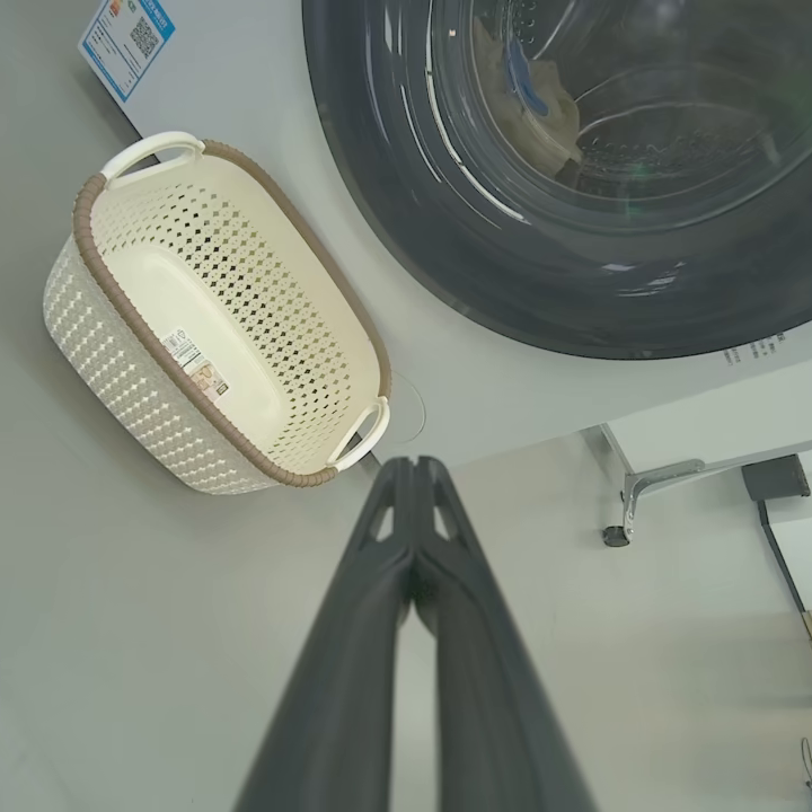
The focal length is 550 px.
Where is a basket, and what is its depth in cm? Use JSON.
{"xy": [209, 325], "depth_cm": 56.6}
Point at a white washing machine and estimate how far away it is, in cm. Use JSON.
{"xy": [644, 195], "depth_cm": 42.6}
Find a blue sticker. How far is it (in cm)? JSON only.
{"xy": [128, 32], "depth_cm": 48.6}
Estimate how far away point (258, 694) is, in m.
0.48
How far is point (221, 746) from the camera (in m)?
0.44
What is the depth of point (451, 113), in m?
0.44
